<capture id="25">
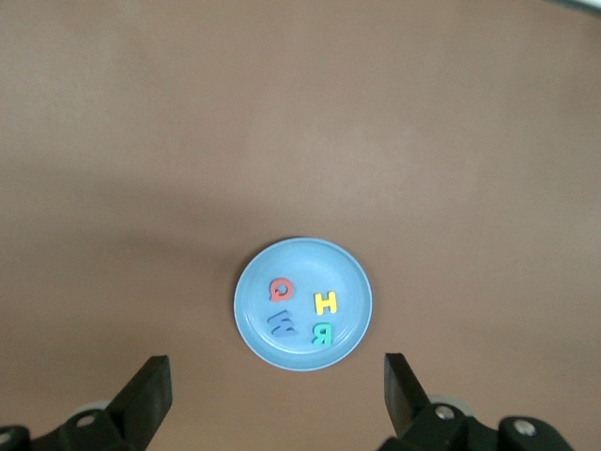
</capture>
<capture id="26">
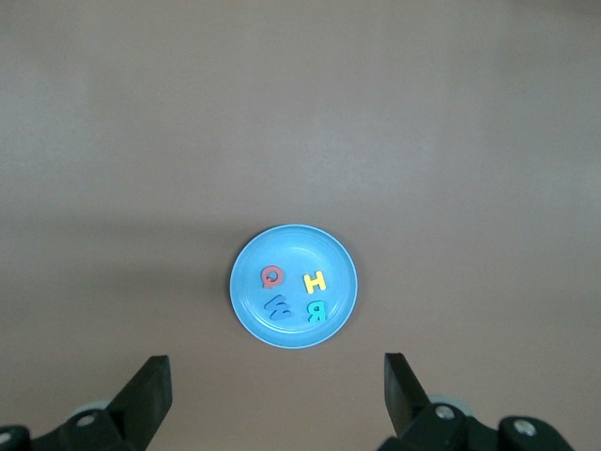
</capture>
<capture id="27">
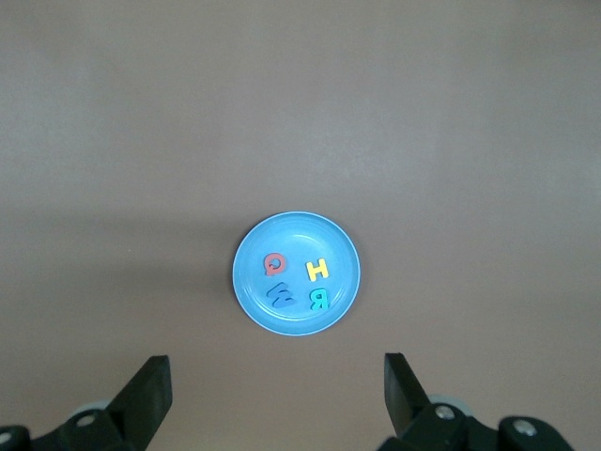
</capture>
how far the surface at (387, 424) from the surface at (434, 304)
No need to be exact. 224mm
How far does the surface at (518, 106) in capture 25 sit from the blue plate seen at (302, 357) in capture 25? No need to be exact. 478mm
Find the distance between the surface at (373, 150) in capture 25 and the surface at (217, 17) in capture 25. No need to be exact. 276mm
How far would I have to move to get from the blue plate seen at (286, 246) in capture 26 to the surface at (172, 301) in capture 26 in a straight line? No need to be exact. 201mm
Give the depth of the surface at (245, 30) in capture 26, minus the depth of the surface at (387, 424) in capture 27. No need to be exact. -88mm
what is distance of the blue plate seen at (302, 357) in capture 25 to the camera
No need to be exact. 536mm
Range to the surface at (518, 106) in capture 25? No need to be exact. 514mm
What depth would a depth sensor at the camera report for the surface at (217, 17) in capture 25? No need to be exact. 481mm
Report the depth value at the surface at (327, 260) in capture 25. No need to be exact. 526mm
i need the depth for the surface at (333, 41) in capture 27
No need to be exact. 540mm
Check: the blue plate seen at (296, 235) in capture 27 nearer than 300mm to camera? No
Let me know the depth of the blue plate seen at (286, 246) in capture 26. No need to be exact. 570mm
